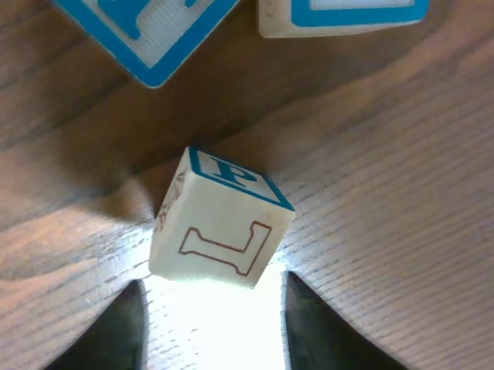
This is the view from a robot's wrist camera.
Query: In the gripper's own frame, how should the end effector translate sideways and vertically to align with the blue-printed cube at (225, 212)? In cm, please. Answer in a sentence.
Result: The sideways and vertical offset from the gripper's axis to the blue-printed cube at (225, 212) is 0.6 centimeters right and 2.7 centimeters up.
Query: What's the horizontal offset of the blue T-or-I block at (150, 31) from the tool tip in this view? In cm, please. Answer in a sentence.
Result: Measured sideways from the fingers, the position of the blue T-or-I block at (150, 31) is 1.1 centimeters left.
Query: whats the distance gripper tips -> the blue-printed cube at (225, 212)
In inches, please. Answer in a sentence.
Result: The gap between the jaw tips and the blue-printed cube at (225, 212) is about 1.1 inches.
